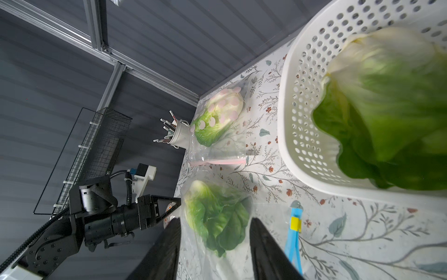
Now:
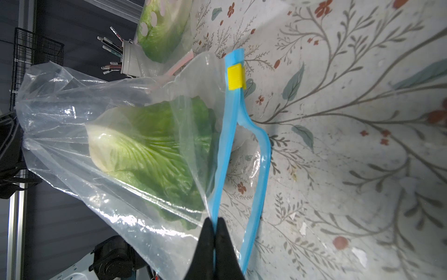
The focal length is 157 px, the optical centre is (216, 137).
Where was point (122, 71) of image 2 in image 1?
[170, 143]
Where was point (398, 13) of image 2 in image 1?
[411, 216]
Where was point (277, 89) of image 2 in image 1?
[323, 221]
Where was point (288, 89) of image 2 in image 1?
[333, 227]
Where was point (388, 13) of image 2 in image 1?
[405, 212]
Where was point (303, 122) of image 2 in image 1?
[348, 260]
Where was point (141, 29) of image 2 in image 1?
[199, 124]
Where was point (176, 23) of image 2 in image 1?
[227, 124]
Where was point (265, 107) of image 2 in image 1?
[313, 232]
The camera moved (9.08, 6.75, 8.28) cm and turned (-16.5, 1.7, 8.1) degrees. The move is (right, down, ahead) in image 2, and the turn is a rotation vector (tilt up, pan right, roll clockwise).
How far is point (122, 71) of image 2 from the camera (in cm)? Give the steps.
In image 1: (170, 143)
Lens distortion: small, but non-square pixels can throw off triangulation
Depth: about 47.6 cm
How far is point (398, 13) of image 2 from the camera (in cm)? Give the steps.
In image 1: (411, 216)
Lens distortion: small, but non-square pixels can throw off triangulation
Depth: about 9.4 cm
